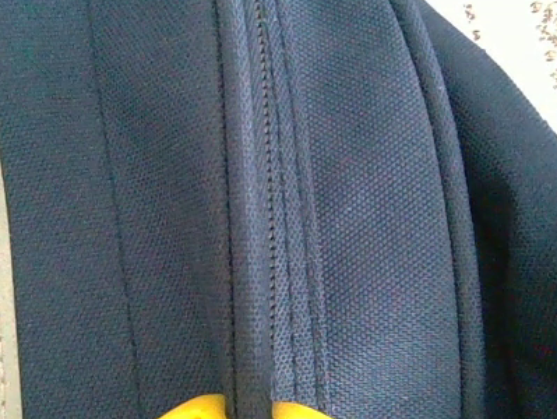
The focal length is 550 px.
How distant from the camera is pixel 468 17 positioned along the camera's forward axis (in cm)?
72.6

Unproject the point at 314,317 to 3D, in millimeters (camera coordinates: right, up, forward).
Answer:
(6, -19, 98)

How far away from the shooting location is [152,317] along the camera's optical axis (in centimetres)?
10.0

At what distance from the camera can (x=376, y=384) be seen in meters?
0.10

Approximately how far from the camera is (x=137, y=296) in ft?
0.33

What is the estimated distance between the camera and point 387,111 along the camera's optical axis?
0.386 ft

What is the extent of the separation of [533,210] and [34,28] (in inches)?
4.46

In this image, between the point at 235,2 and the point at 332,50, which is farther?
the point at 332,50

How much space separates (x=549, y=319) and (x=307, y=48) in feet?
0.25

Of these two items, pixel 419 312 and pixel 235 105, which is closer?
pixel 235 105

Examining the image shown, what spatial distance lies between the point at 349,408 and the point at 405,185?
0.05m

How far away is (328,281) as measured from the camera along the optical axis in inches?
4.10

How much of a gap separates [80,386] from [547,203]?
0.338 ft

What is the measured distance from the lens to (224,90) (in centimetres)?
8.8

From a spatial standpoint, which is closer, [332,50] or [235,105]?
[235,105]

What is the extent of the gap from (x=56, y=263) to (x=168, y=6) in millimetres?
52

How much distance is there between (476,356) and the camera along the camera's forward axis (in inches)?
4.59

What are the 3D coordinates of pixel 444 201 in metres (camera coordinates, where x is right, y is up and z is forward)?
(0.035, 0.002, 0.118)

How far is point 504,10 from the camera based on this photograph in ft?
2.29

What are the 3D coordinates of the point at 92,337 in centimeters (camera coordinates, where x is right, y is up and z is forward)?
(-3.5, -2.4, 10.1)

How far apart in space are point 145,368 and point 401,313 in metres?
0.05
